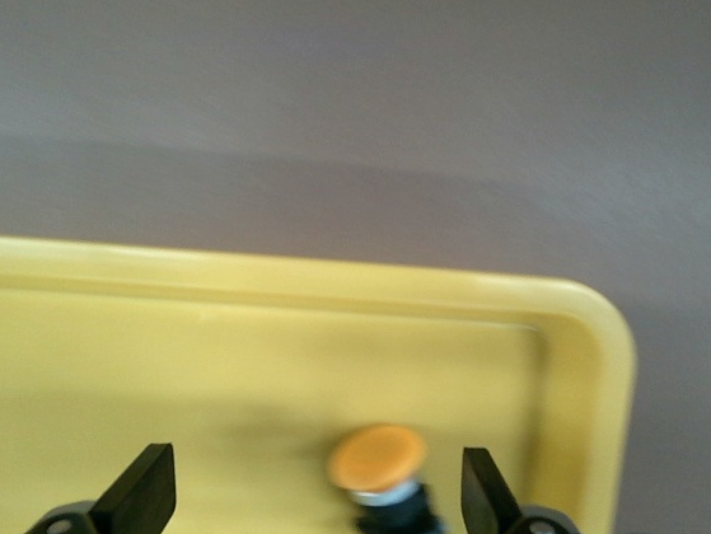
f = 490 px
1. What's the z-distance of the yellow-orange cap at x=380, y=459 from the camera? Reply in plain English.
Estimated at 7.9 inches.
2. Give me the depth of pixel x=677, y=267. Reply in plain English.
9.0 inches, roughly.
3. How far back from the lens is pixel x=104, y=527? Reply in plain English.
Somewhere near 4.4 inches.
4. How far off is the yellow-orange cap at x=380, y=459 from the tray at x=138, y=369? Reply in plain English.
I get 4.4 inches.
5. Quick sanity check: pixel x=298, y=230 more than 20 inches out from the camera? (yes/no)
no
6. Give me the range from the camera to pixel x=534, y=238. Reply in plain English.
Estimated at 8.8 inches.
